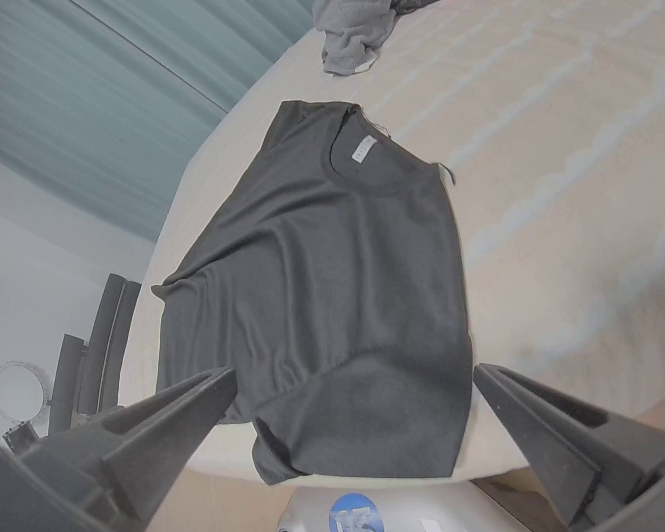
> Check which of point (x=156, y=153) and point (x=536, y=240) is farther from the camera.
I think point (x=156, y=153).
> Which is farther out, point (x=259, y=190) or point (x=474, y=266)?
Point (x=259, y=190), by depth.
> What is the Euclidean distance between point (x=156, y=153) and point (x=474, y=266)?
Around 2141 mm.
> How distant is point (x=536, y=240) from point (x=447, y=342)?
Estimated: 81 mm.
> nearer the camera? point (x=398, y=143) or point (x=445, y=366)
Closer: point (x=445, y=366)
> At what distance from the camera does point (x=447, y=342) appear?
I'd say 137 mm.
